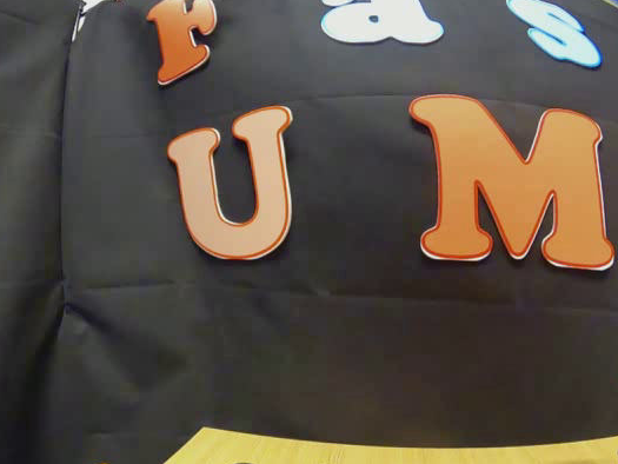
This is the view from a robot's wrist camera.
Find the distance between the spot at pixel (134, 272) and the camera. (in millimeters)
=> 755 mm
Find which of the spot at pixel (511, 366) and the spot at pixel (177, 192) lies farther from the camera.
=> the spot at pixel (177, 192)
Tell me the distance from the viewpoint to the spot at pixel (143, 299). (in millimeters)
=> 744 mm
